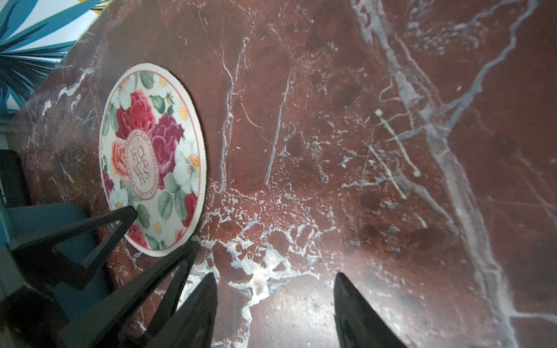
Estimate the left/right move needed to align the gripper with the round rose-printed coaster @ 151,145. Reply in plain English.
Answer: The sideways correction needed to align the end effector with the round rose-printed coaster @ 151,145 is 120 millimetres left.
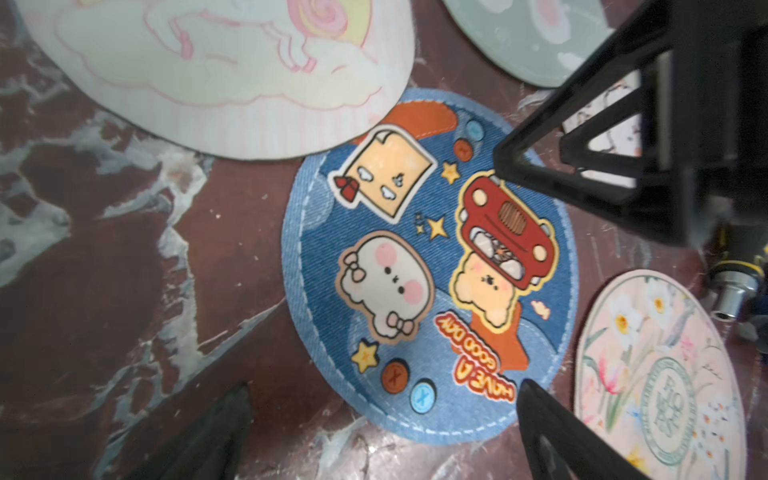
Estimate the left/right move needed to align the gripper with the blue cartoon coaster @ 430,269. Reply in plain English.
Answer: The sideways correction needed to align the end effector with the blue cartoon coaster @ 430,269 is 25 millimetres right.
